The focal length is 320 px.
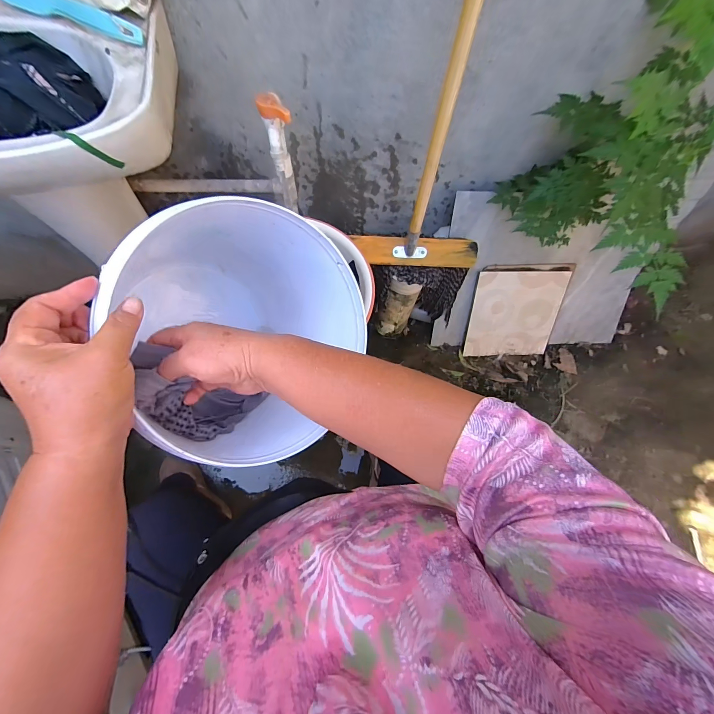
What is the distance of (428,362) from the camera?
1.117 metres

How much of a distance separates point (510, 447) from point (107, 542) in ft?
0.925

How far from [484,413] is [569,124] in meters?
0.789

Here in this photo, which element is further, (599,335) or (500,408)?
(599,335)

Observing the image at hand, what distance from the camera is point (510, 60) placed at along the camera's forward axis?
653 millimetres

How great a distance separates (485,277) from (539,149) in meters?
0.340

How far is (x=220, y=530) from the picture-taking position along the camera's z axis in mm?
433

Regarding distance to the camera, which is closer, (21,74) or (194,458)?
(194,458)

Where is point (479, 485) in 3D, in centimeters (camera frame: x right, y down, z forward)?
(8.6, 9.0, 22.7)

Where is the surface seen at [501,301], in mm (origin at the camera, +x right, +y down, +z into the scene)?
(465, -178, 1038)

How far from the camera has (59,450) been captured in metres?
0.204

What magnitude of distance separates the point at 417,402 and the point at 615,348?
1.294m

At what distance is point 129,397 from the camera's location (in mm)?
233

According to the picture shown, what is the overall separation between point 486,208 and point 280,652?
0.997 metres

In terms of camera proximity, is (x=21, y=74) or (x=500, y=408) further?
(x=21, y=74)

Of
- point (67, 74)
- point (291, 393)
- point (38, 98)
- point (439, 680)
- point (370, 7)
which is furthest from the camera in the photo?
point (370, 7)

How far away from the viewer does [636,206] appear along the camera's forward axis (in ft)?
2.177

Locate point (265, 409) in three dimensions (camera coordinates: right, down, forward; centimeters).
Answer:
(-13.2, 7.5, 46.6)

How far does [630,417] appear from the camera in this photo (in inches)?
41.83

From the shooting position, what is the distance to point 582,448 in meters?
1.026

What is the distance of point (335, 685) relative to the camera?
0.606ft

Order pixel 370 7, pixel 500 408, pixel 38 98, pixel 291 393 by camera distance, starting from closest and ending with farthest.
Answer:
1. pixel 500 408
2. pixel 291 393
3. pixel 38 98
4. pixel 370 7

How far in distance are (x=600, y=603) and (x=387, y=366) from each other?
181mm
